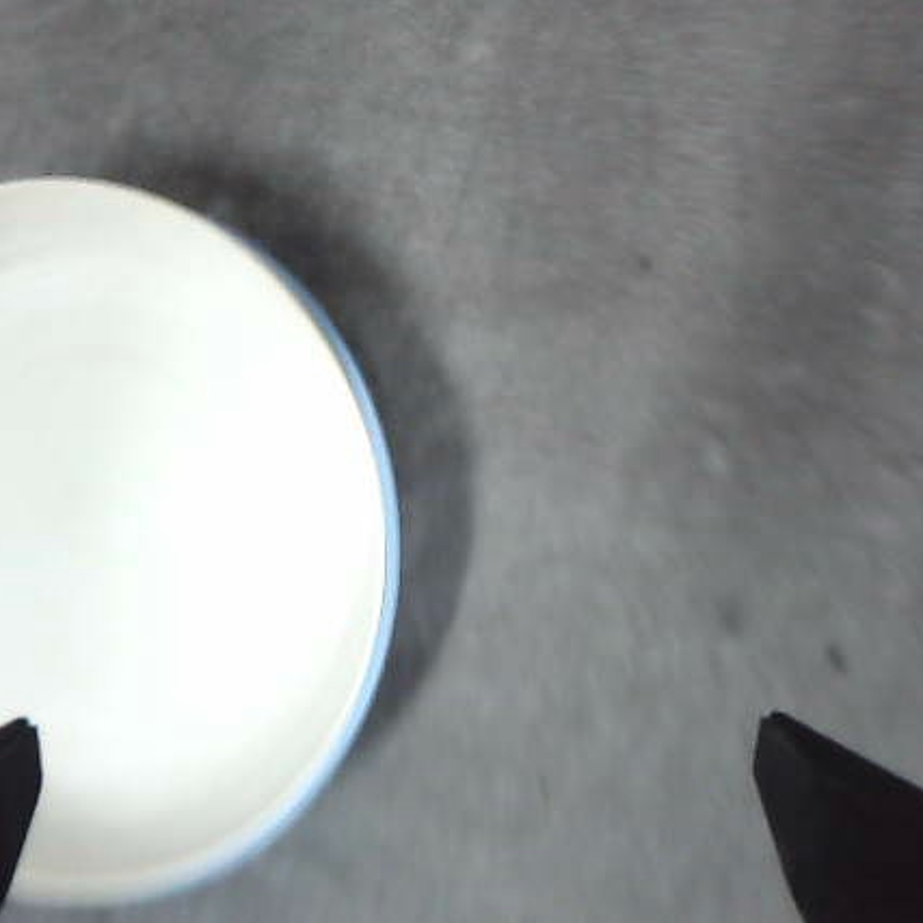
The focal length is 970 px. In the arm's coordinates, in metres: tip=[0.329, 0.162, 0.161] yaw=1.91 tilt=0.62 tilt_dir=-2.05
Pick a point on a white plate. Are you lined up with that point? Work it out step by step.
White plate: at (74, 485)
Where the gripper would land, going straight down: (629, 666)
Gap right in the picture ≈ -0.163 m
Gap up in the picture ≈ 0.047 m
Picture right, in the arm's axes = (cos(yaw), sin(yaw)) = (cos(1.91), sin(1.91)) = (-0.333, 0.943)
Picture up, in the arm's axes = (-sin(yaw), cos(yaw)) = (-0.943, -0.333)
Move = gap right × picture right + gap up × picture up = -0.163 × (-0.333, 0.943) + 0.047 × (-0.943, -0.333) = (0.010, -0.169) m
New position = tip + move = (0.329, 0.162) + (0.010, -0.169) = (0.339, -0.007) m
Length of the move = √(0.010² + (-0.169)²) = 0.169 m
Lined up (within 0.02 m)? 0.169 ≥ 0.02, so no
